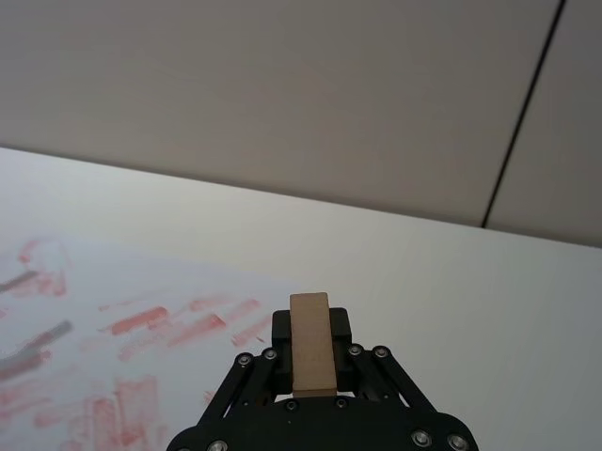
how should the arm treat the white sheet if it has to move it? lift it gently by an edge
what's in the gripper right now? a flat tan-brown block
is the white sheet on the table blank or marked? marked with red and grey smears
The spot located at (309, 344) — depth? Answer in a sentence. The spot located at (309, 344) lies at roughly 15 centimeters from the camera.
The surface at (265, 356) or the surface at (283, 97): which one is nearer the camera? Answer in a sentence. Of the surface at (265, 356) and the surface at (283, 97), the lower depth value goes to the surface at (265, 356).
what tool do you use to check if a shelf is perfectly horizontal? a spirit level
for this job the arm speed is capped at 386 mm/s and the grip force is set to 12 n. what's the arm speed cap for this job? the arm speed is capped at 386 mm/s.
